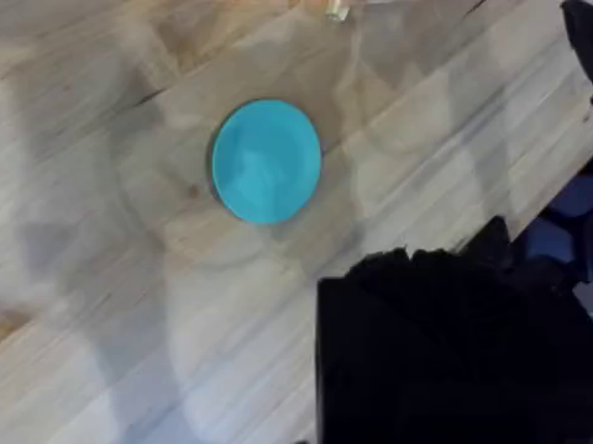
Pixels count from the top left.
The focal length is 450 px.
Could you figure out which of the surface at (100,347) and the surface at (218,412) is farther away?
Answer: The surface at (218,412).
Which one's nearer, the surface at (173,403) or the surface at (157,77)?
Answer: The surface at (157,77).
How much extra distance from the camera does the surface at (368,67) have compared with the surface at (84,69)?
Answer: 0.133 metres.
